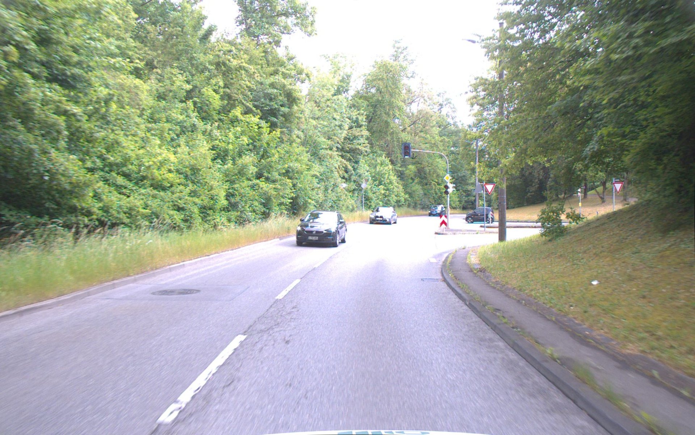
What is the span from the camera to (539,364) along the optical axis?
19.8 feet

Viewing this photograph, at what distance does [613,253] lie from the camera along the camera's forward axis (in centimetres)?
1110

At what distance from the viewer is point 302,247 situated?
77.9 feet

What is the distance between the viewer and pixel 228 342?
6894 millimetres

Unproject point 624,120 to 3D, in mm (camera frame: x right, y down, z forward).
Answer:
(5360, -1766, 11544)

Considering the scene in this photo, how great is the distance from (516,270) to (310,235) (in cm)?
1335

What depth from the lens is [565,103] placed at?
13.7 meters

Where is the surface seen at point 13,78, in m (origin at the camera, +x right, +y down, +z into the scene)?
(-5.83, -2.22, 10.02)

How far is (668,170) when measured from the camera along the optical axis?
10.5 meters

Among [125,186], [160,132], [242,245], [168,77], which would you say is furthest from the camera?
[168,77]

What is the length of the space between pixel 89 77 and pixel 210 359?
27.2 feet

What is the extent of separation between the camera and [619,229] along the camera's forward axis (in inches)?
496

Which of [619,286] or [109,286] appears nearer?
[619,286]

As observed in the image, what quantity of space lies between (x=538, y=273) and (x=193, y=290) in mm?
6915

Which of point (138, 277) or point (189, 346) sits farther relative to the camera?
point (138, 277)

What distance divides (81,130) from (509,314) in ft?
34.4

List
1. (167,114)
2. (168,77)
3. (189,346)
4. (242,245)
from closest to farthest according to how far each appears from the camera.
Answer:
1. (189,346)
2. (242,245)
3. (167,114)
4. (168,77)

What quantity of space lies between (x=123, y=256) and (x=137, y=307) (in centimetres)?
366

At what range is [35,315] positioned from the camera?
8383 mm

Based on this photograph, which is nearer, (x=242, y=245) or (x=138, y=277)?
(x=138, y=277)

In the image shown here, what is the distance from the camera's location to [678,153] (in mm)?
10547

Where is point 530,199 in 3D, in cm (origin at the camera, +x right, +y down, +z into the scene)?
(2379, -181, 7825)

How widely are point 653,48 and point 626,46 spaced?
12.2 inches
